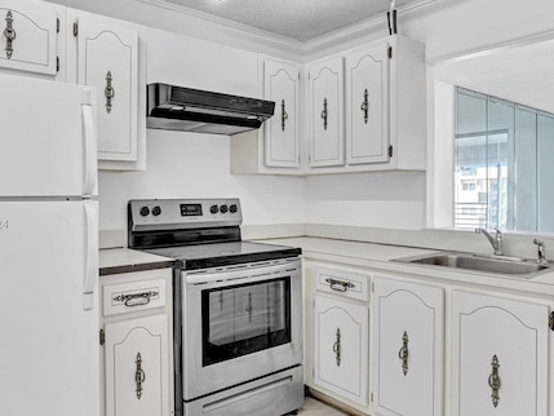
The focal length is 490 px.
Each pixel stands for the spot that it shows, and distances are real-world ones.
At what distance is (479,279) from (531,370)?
0.39m

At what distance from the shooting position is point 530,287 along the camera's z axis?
75.0 inches

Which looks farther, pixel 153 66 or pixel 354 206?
pixel 354 206

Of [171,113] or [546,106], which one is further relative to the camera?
[546,106]

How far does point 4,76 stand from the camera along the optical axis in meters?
1.63

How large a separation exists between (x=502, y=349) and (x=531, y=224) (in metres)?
3.73

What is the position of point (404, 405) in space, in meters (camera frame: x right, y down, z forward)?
(0.62, 0.95, 2.35)

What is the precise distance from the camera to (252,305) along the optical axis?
2.57 m

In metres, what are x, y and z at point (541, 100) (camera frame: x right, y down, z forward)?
(2.50, -1.02, 4.75)

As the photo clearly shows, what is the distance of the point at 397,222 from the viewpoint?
321 centimetres

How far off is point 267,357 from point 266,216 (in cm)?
123

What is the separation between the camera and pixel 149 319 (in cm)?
224

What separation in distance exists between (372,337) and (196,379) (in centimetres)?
92

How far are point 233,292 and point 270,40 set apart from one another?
2013 millimetres

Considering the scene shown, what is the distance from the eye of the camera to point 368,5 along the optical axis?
3.12m

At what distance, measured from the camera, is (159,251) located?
2712mm

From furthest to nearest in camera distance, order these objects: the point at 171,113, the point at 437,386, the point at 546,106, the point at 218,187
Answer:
1. the point at 546,106
2. the point at 218,187
3. the point at 171,113
4. the point at 437,386

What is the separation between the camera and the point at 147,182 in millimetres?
2928

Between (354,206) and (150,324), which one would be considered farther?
(354,206)

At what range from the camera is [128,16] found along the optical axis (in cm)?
288

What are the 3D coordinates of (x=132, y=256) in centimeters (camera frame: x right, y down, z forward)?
(-74, 25, 244)

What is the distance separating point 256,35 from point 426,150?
1468mm

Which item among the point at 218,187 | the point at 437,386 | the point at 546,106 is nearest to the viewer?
the point at 437,386
